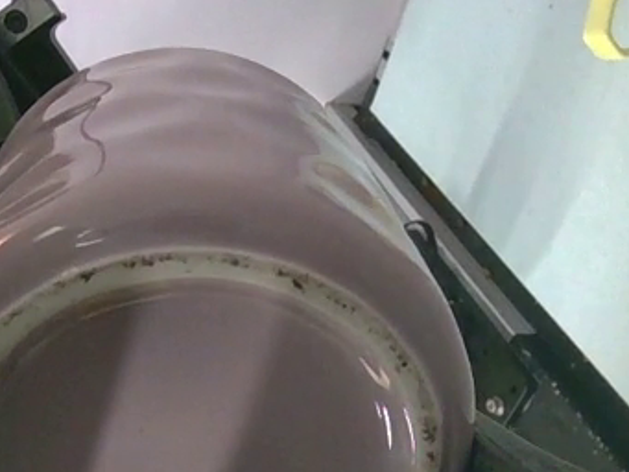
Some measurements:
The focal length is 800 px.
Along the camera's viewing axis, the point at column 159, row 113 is 123 millimeters out.
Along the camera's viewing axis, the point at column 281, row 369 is 106 millimeters out.
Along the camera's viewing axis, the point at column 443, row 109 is 710 millimeters out.
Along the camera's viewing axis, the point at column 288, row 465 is 112 millimeters out.
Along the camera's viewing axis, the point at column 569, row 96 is 584 millimeters out.
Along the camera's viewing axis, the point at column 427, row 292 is 109 millimeters out.
